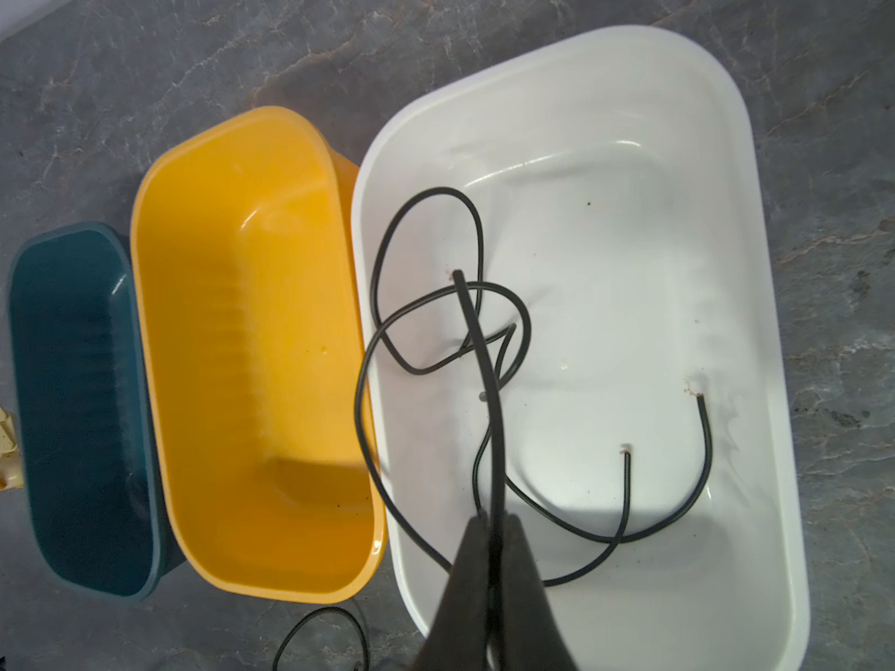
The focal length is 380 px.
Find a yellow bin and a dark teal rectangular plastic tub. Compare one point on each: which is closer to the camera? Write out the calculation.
Yellow bin: pixel (241, 234), depth ≈ 28.3 cm
Dark teal rectangular plastic tub: pixel (92, 476), depth ≈ 32.5 cm
Depths: 28.3 < 32.5
Closer: yellow bin
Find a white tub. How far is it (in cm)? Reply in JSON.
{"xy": [595, 145], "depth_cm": 19.3}
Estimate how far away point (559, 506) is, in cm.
21.4
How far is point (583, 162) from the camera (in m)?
0.199
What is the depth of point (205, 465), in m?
0.252
